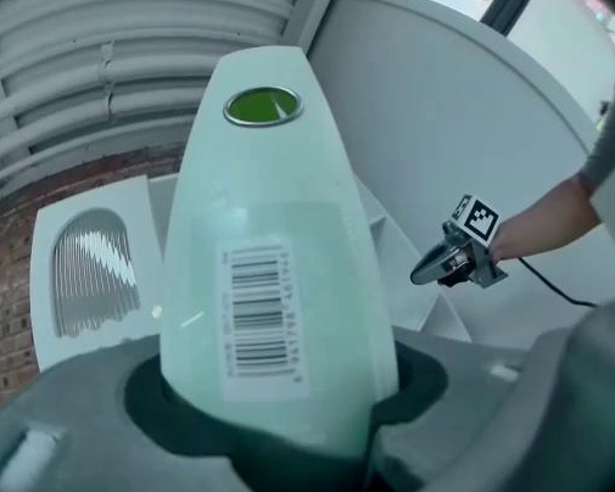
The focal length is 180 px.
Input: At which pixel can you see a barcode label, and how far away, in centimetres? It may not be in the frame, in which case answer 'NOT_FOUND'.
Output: <260, 317>, 6 cm
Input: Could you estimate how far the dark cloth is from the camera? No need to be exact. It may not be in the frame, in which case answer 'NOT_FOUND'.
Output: NOT_FOUND
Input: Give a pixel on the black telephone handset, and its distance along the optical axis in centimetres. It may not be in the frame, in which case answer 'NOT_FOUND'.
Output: NOT_FOUND
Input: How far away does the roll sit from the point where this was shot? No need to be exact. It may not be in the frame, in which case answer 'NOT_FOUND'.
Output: NOT_FOUND
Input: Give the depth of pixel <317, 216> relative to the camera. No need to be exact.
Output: About 8 cm.
